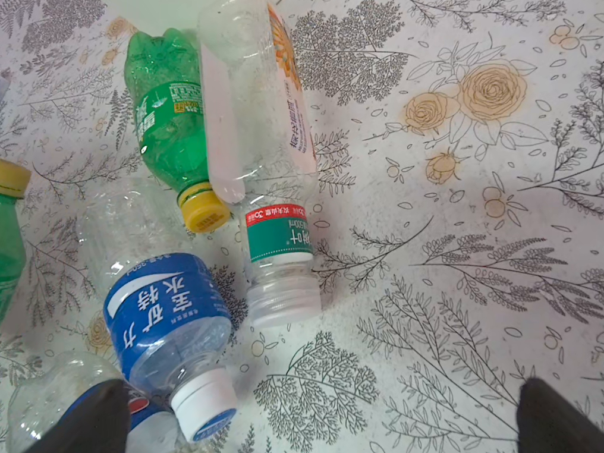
Q1. Which has the lower depth value, the spot at (216, 352) or the spot at (491, 301)? Tell me briefly.
A1. The spot at (491, 301) is nearer the lens.

Q2. I'd like to know which is nearer the camera: the spot at (543, 406) or the spot at (151, 22). Tell me briefly.
A2. The spot at (543, 406), it seems.

Q3. Please tell me the depth of the spot at (369, 324) as seen from the camera. Round it. Tell me briefly.
A3. Its depth is about 9 in.

Q4. How far into the scene is the spot at (497, 13), counting from the camera? Round it. Tell me briefly.
A4. It's 10 in away.

Q5. How far into the scene is the spot at (296, 348), counting from the camera? Round it. Tell me briefly.
A5. 10 in.

Q6. Find the distance between the spot at (369, 324) and the spot at (216, 352). Round it. Tell me briefly.
A6. Somewhere around 4 in.

